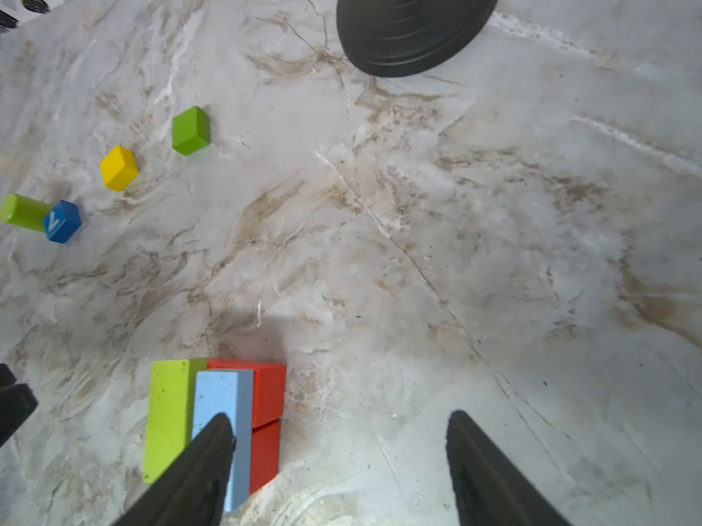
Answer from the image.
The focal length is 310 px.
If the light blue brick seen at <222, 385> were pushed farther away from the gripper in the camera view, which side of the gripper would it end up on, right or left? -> Left
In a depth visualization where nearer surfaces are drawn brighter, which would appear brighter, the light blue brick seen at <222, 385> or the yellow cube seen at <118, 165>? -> The light blue brick
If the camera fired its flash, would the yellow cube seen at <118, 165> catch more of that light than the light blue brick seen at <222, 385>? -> No
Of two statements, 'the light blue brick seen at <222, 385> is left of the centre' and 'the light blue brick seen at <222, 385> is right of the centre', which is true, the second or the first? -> The first
